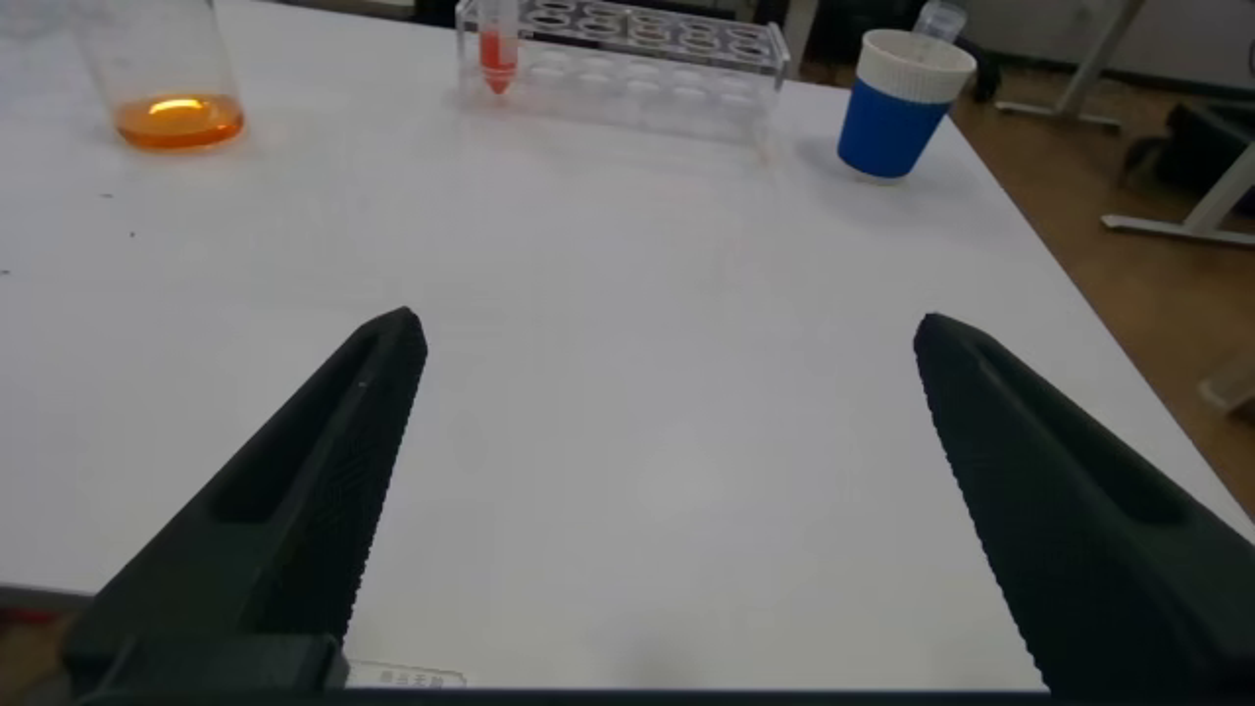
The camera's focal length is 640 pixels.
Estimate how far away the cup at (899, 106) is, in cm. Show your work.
True size ≈ 6.4 cm
Edges: (851, 95), (941, 116)
Size in pixels = √((941 − 851)² + (116 − 95)²) = 92 px
Distance = focal length × true size / size in pixels = 640 × 6.4 / 92 = 44.5 cm
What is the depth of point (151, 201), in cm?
36.7
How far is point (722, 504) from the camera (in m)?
0.267
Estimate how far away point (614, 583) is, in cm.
23.7
